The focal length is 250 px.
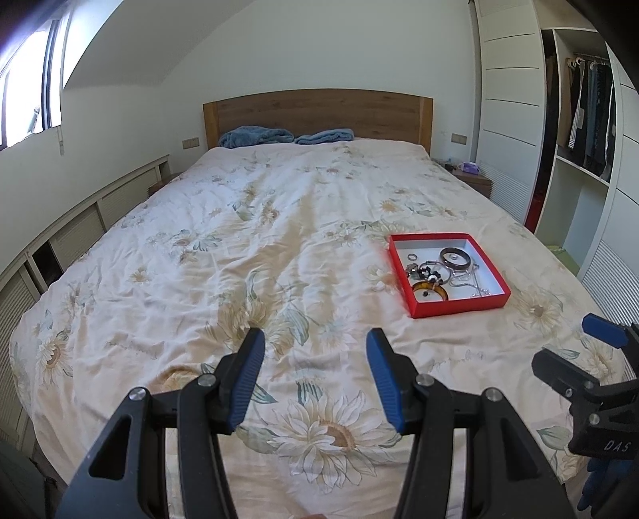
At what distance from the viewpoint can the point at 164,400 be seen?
0.07 m

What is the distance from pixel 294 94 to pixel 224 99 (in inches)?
22.63

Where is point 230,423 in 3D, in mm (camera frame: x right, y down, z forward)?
(-28, 50, 65)

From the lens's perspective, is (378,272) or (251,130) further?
(251,130)

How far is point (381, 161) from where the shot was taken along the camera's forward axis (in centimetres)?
124.4

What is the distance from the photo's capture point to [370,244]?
0.53 meters

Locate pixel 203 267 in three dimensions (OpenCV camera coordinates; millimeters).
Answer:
(-232, -3, 468)

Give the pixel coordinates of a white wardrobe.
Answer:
(515, 120)

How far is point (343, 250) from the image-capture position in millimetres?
531

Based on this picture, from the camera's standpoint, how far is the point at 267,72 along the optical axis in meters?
1.43

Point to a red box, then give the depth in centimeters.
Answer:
(459, 310), 36.2 centimeters

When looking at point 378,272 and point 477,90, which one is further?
point 477,90

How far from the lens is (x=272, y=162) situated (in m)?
1.22

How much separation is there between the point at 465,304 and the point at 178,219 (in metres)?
0.84

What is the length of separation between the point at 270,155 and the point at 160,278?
113.3cm

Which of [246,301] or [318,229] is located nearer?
[246,301]

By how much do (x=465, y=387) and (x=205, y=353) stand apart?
352 mm

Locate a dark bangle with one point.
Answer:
(455, 258)

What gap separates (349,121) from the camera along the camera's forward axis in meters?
1.64

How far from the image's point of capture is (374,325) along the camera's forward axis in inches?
14.18

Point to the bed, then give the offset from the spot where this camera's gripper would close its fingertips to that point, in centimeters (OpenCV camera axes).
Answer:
[260,240], offset (-12.7, -10.0, 41.2)

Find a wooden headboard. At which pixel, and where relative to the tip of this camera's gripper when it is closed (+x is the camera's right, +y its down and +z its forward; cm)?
(320, 114), offset (2.6, -121.9, 148.1)

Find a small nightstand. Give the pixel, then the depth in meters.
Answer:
(473, 180), 1.559 meters
